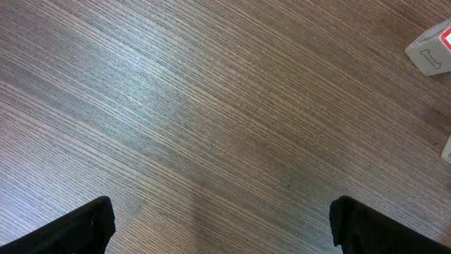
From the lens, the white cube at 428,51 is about 0.176 meters away.
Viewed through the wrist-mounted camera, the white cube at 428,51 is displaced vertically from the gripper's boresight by 0.048 meters up.
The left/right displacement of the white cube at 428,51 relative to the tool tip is 0.158 meters to the right.
